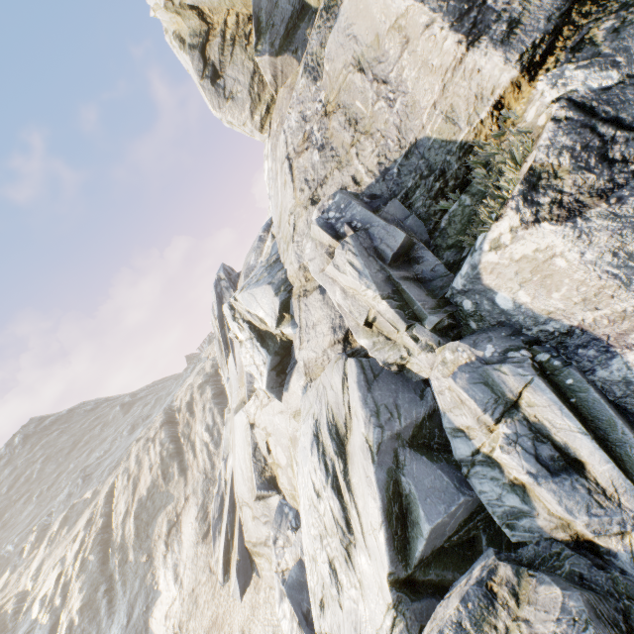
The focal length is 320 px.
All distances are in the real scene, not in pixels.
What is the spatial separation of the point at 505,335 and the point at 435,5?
5997 mm

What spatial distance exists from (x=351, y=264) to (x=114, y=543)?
108ft

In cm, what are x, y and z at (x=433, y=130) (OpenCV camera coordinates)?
(228, -366, 621)

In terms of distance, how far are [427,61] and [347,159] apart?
2814 mm

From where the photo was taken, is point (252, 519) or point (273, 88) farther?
point (252, 519)

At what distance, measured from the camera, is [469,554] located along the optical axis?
5.30 meters

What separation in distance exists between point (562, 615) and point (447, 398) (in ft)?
8.95

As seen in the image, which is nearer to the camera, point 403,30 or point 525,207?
point 525,207

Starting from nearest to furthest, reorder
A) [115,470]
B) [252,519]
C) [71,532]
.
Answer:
[252,519] → [71,532] → [115,470]

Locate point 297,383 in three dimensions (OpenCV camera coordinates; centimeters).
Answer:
(-68, 235, 1114)

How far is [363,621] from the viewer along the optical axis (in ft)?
18.3

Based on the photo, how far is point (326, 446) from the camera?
780 centimetres

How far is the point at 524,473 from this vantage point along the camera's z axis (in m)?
4.18

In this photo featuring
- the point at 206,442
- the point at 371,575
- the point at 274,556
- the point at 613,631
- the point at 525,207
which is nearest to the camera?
the point at 613,631

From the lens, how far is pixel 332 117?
894 centimetres

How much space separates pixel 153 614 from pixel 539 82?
1133 inches

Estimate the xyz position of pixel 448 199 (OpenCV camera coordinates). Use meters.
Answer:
(2.60, -2.32, 6.27)

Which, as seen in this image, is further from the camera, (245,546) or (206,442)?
(206,442)

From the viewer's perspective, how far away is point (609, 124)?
4.01 metres

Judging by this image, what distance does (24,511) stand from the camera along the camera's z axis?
5800cm

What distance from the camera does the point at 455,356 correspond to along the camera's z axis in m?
5.18

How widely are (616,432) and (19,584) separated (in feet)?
180

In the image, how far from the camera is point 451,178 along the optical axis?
6.21 metres
